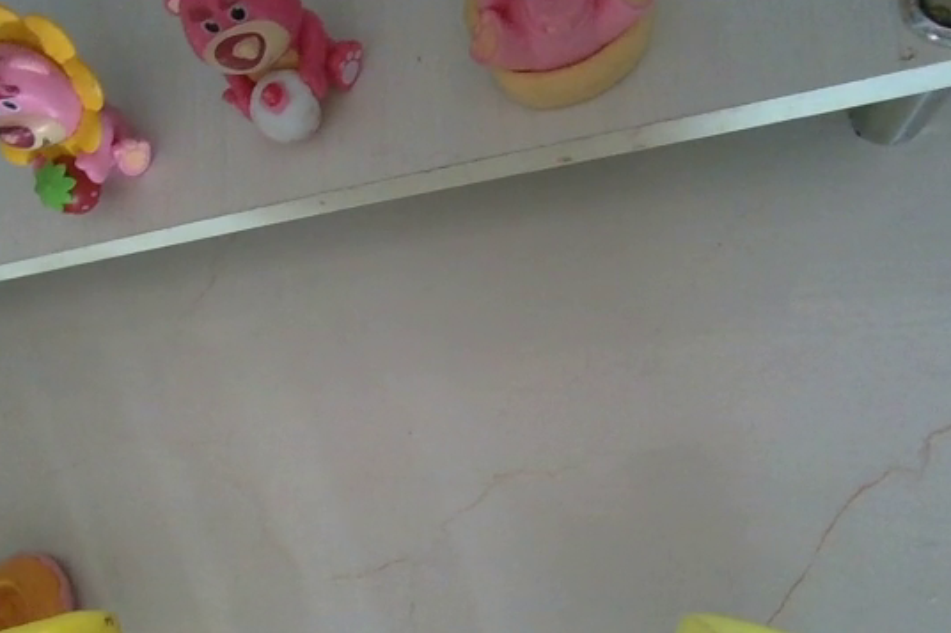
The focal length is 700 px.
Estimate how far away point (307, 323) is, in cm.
30.8
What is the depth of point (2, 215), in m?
0.29
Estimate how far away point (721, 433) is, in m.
0.24
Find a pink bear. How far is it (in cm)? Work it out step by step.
Location: (543, 22)
Edge pixels: (478, 22), (636, 22)
Apparent size = 636 - 478 = 158 px
Actual size ≈ 4.2 cm
Depth = focal length · actual size / apparent size = 700 · 4.2 / 158 = 18.6 cm
